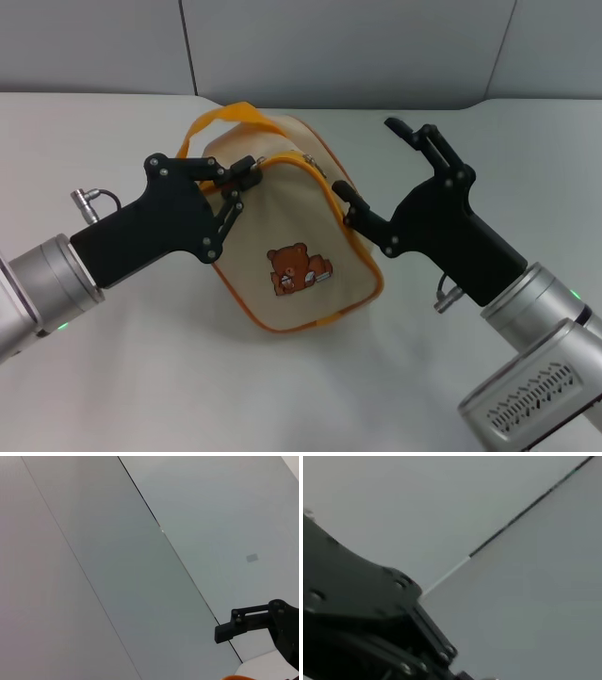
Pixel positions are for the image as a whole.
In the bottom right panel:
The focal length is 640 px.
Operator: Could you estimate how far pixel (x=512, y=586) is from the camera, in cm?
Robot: Approx. 79.8 cm
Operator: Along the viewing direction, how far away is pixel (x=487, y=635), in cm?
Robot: Approx. 76.2 cm
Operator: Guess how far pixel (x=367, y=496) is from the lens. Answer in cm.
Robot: Approx. 78.5 cm
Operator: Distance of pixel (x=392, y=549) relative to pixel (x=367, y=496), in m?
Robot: Approx. 0.075 m
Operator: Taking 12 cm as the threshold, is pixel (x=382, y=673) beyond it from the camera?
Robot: Yes
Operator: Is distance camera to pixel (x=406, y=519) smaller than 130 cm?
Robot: Yes
